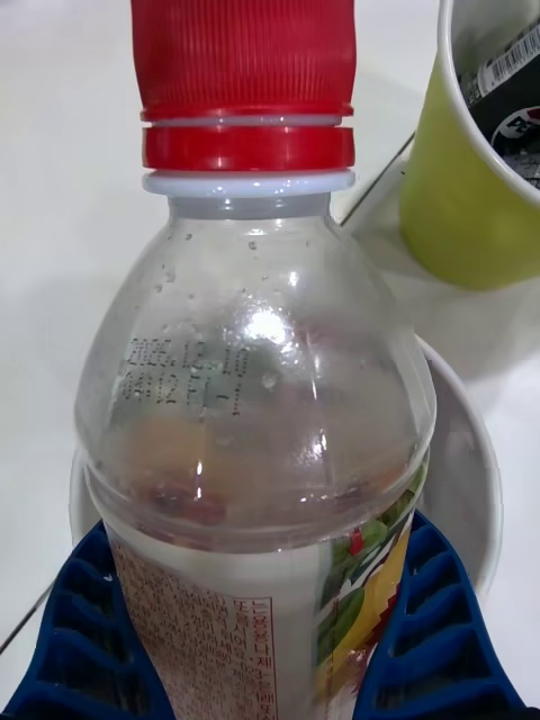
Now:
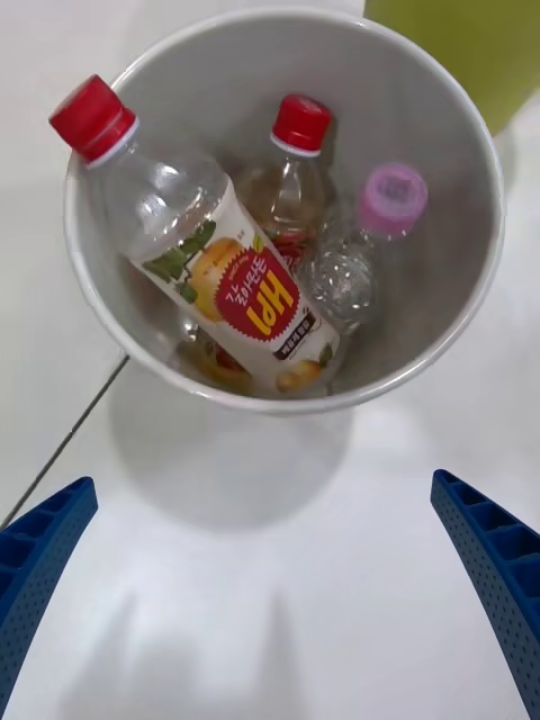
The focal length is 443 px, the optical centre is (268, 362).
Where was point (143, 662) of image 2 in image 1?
out of view
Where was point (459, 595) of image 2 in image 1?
out of view
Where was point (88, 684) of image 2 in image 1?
out of view
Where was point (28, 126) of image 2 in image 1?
[64, 217]
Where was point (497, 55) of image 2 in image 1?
out of view
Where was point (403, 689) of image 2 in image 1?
out of view
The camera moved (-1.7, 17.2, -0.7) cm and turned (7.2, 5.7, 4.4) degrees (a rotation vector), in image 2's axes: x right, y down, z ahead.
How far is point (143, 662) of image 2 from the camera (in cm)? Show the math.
Same point in image 1: out of view, so can't triangulate
Depth ~ 38.3 cm
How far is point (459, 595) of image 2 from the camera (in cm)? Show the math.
Same point in image 1: out of view, so can't triangulate
Depth ~ 38.8 cm
